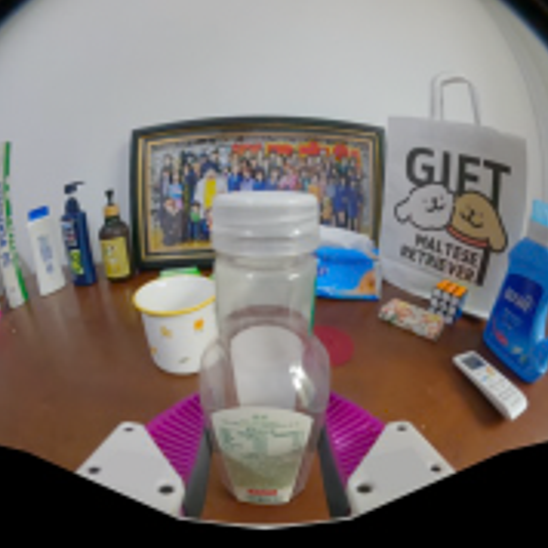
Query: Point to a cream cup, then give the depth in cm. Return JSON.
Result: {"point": [177, 318], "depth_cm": 24.5}
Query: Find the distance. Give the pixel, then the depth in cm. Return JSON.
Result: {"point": null, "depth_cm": null}
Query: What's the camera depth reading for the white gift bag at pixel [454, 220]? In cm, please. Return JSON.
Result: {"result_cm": 38.4}
